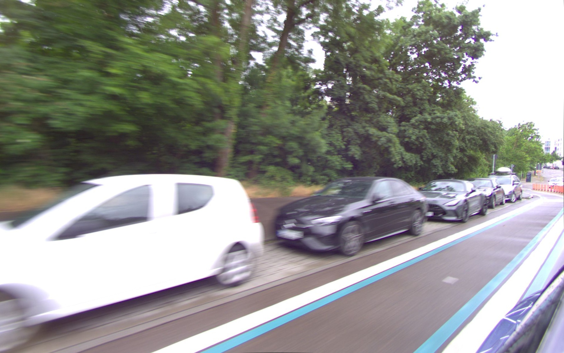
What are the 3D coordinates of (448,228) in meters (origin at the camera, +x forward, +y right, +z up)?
(8.26, 4.81, -1.50)

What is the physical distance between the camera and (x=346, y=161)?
1892 cm

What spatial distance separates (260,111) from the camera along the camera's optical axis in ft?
45.9

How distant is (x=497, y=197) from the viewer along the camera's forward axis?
1375 cm

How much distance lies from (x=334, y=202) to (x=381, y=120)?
52.9ft

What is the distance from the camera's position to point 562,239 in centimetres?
691

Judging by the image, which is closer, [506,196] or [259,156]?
[259,156]

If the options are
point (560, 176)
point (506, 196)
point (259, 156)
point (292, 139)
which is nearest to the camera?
point (259, 156)

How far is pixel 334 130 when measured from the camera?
55.8ft

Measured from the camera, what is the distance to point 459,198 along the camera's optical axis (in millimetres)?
9326

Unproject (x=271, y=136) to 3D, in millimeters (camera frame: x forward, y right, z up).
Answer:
(15204, -334, 1814)

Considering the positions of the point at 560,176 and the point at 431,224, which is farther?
the point at 560,176

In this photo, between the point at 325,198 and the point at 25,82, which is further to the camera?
the point at 25,82

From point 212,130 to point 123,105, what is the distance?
2986 mm

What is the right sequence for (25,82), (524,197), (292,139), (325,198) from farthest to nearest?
(524,197) → (292,139) → (25,82) → (325,198)

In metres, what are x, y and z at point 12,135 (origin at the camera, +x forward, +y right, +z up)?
(7.79, -7.10, 0.96)

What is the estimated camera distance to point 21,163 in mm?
9148

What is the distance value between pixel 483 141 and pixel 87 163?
26.8 m

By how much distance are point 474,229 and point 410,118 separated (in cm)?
1660

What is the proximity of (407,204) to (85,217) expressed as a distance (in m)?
6.36

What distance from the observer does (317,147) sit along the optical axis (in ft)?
46.5

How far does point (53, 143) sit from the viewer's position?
930 centimetres

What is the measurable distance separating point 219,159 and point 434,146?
16342 millimetres
